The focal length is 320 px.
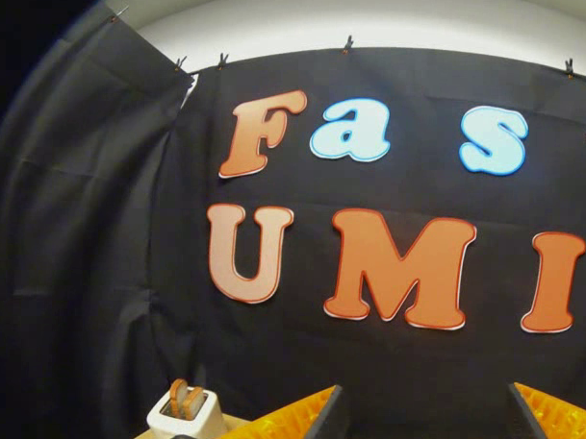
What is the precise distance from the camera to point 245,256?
3.019 ft

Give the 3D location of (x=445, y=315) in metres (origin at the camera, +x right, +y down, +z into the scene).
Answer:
(0.355, 0.266, 0.654)

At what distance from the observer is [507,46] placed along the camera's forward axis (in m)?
0.816

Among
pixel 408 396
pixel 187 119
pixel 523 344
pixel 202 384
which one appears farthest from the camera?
pixel 187 119

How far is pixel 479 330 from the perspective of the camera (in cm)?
61.4

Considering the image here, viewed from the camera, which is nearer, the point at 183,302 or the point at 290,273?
the point at 290,273

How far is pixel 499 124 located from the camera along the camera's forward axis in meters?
0.693

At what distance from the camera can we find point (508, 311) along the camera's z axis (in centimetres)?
59.3

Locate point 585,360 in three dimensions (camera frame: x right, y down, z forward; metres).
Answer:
(0.728, 0.430, 0.474)

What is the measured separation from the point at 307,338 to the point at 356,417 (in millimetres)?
289

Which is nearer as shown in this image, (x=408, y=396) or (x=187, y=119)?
(x=408, y=396)

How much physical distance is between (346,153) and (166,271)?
0.724 metres

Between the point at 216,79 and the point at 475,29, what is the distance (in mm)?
1058

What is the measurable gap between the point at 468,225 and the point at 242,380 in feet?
2.768

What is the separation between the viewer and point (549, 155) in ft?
2.028

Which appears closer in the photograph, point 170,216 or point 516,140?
point 516,140

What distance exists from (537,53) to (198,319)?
1602 mm

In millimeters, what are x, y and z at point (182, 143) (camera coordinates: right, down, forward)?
(-464, -337, 1163)

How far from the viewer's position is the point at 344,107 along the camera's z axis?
89.9 cm

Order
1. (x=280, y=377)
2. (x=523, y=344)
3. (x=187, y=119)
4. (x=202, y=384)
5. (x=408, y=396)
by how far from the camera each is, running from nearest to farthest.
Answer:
(x=523, y=344) < (x=408, y=396) < (x=280, y=377) < (x=202, y=384) < (x=187, y=119)

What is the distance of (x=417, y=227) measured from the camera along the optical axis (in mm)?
726

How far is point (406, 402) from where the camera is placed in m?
0.650

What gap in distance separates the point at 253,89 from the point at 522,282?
1.136 metres
